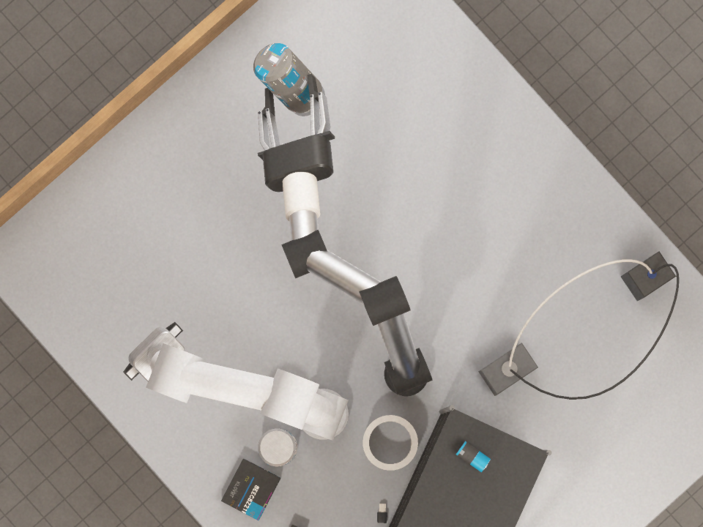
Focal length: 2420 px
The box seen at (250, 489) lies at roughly 14.1 ft from the camera.
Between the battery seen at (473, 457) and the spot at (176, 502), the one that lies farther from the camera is the spot at (176, 502).
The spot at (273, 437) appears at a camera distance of 13.8 ft.
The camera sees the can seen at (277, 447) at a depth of 13.8 ft.
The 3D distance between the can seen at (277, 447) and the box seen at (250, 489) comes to 0.4 ft.
